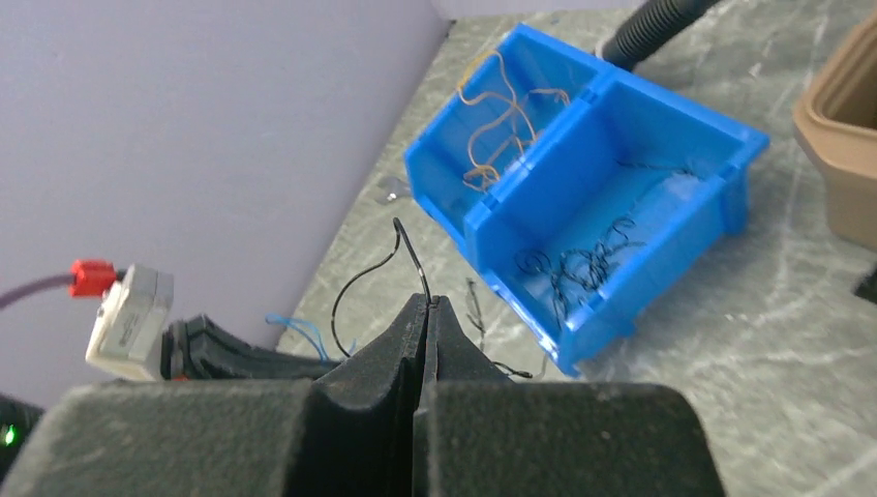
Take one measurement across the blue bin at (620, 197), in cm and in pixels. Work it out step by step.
Actual size ≈ 24.6 cm
Edges: (496, 292), (698, 105)
Apparent size = √((698 − 496)² + (292 − 105)²) = 275 px
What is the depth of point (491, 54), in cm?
51.8
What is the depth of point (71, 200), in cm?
54.6
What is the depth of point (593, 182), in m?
0.49
